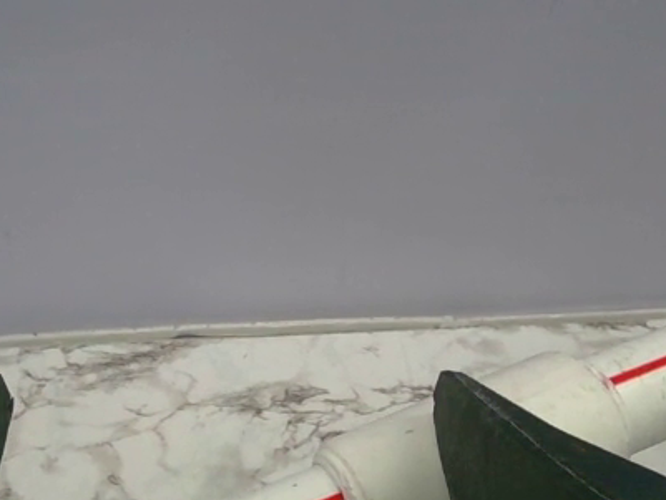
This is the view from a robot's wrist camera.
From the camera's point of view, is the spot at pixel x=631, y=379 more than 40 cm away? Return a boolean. false
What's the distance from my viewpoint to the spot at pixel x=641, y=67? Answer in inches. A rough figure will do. 22 in
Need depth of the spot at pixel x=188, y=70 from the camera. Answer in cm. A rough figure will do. 53 cm
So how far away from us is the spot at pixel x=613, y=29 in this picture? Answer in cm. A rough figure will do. 55 cm
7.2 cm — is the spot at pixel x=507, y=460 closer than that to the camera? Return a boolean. false
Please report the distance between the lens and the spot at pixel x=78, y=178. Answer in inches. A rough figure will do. 23 in
